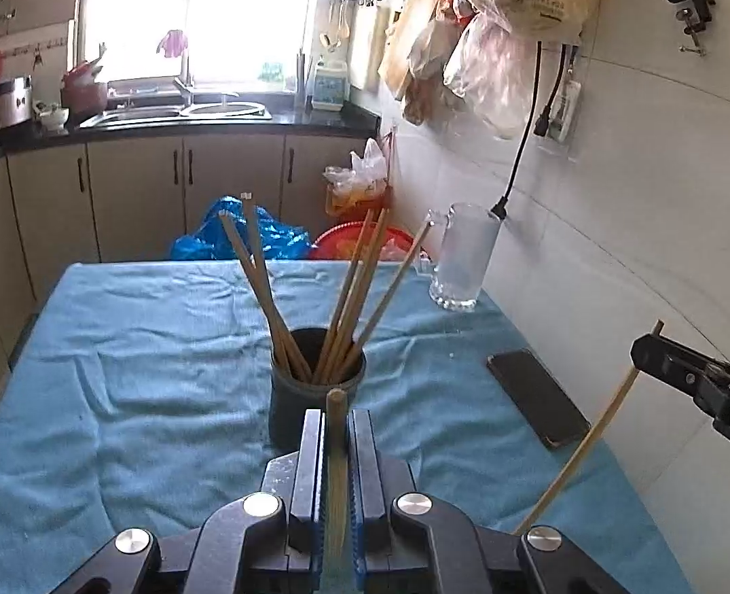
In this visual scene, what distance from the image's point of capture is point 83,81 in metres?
1.277

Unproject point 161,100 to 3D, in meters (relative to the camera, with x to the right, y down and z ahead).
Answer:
(-0.918, -0.915, 1.606)

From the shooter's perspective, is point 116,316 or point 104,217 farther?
point 104,217

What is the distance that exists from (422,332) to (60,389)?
1.562ft

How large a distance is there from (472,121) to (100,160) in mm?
1241

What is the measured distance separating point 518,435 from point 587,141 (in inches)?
19.72

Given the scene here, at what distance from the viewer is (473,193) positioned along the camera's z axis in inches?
37.65

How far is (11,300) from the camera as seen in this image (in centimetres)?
118.7

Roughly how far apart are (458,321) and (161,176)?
1.225 meters

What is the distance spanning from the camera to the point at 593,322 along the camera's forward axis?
628mm

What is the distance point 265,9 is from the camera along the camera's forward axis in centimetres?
161.5

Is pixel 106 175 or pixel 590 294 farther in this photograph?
pixel 106 175

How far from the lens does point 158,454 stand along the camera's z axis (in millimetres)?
340

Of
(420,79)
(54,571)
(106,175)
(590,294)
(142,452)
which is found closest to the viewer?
(54,571)

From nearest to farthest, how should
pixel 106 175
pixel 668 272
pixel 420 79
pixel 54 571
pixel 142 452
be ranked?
pixel 54 571
pixel 142 452
pixel 668 272
pixel 420 79
pixel 106 175

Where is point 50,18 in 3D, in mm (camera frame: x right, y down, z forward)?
(-1405, -1318, 1177)

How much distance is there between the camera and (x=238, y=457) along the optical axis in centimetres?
36.1

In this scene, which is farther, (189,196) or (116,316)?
(189,196)

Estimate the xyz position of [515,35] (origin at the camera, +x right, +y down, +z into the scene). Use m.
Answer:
(0.271, -0.460, 0.596)

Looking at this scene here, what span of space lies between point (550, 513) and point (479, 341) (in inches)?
11.14

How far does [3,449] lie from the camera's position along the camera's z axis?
278 mm

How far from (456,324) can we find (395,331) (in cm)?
10.4

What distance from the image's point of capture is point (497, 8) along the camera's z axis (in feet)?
1.787
